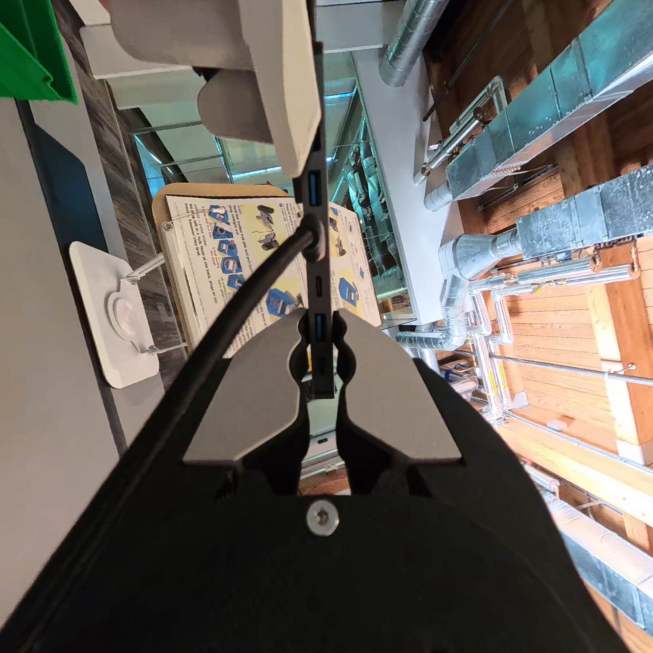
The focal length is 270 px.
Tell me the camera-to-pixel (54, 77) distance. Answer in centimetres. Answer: It's about 30 centimeters away.
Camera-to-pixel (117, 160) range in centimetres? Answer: Close to 237 centimeters.
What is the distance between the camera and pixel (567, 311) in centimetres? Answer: The depth is 247 centimeters.
